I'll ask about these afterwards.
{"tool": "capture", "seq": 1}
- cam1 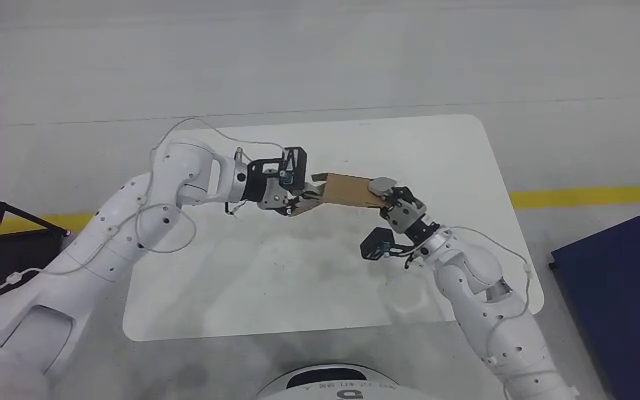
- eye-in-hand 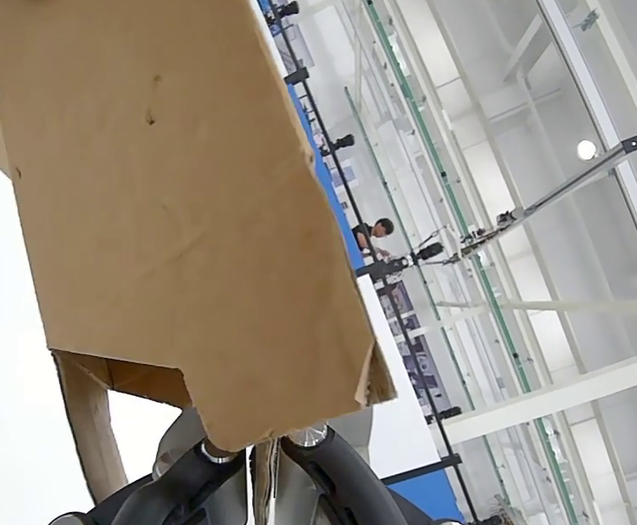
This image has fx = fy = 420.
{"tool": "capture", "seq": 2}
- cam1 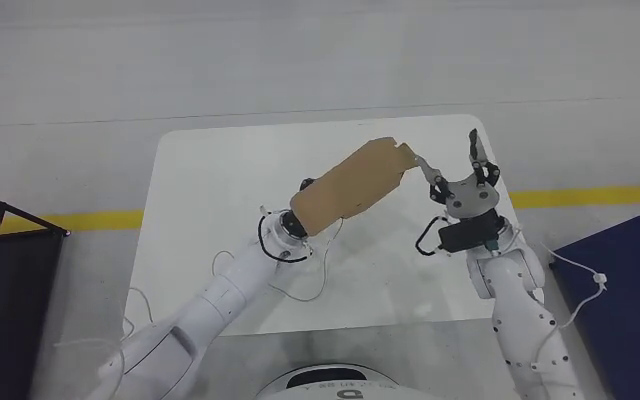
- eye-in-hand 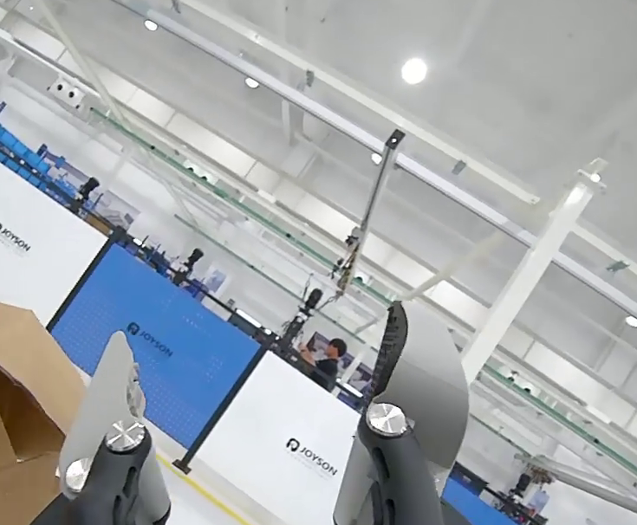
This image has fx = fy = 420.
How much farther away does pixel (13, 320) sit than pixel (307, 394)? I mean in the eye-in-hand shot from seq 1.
around 22 cm

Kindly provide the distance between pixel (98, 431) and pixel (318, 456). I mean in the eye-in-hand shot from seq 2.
around 274 cm

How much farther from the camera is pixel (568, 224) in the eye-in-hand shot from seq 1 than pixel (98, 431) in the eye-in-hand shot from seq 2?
454 cm

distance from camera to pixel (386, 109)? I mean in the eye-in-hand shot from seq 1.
around 516 cm

